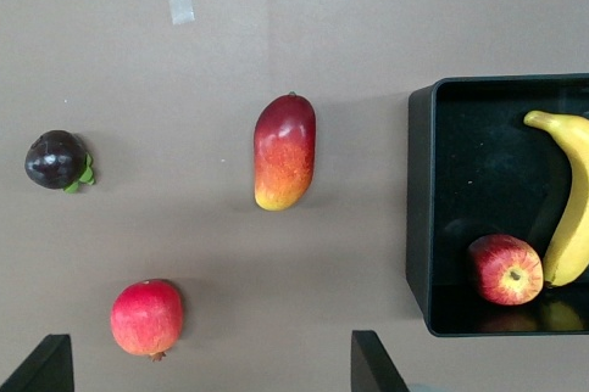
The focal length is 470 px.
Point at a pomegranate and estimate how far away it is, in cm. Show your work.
Position in the image: (146, 314)
Edge pixels: (146, 280), (146, 354)
Size in pixels = 354 - 280 = 74 px
Physical size: about 7.6 cm
Distance = focal length * physical size / size in pixels = 470 * 7.6 / 74 = 48.3 cm
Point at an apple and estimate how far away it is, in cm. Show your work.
Position in the image: (506, 275)
Edge pixels: (501, 233), (512, 304)
Size in pixels = sqrt((512 - 501)^2 + (304 - 233)^2) = 72 px
Physical size: about 7.1 cm
Distance = focal length * physical size / size in pixels = 470 * 7.1 / 72 = 46.3 cm
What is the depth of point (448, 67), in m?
0.499
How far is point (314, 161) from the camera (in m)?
0.485
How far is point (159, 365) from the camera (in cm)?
56.2
